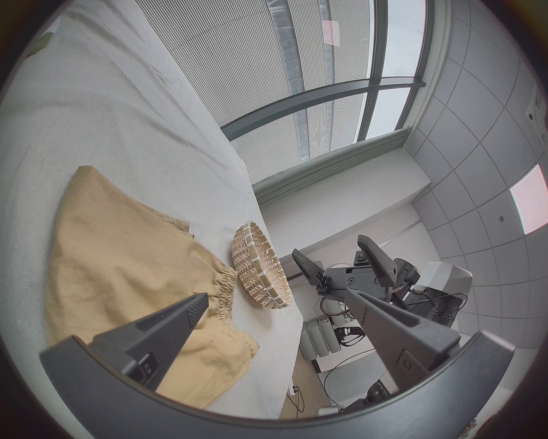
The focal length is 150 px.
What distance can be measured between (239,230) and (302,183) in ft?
5.29

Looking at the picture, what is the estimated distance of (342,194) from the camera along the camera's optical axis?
1.88 metres

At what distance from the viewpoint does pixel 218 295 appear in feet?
0.66

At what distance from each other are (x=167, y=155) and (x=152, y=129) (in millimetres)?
69

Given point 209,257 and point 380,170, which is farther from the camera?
point 380,170

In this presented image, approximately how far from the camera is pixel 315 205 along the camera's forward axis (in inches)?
75.22

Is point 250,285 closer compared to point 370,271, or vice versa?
point 370,271

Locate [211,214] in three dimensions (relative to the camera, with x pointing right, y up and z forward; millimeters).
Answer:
(-163, 14, 371)

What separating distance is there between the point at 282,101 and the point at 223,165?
2.981 ft

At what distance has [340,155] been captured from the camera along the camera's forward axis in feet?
5.44

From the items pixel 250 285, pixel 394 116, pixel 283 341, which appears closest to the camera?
pixel 250 285

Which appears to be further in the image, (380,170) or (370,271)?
(380,170)

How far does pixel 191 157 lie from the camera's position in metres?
0.37

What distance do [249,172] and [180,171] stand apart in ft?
4.38

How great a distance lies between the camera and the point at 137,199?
0.16m

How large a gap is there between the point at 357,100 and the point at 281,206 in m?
1.56

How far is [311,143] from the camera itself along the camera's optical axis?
1.52 m

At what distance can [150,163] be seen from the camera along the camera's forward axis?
0.677ft

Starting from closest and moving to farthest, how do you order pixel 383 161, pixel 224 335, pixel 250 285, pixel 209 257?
pixel 224 335
pixel 209 257
pixel 250 285
pixel 383 161

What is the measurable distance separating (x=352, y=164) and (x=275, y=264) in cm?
200.6

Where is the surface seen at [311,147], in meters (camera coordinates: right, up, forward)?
(0.439, 0.839, 1.580)

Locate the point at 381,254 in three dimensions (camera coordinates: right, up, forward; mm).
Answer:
(107, -34, 124)

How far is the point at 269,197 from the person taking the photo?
1880mm
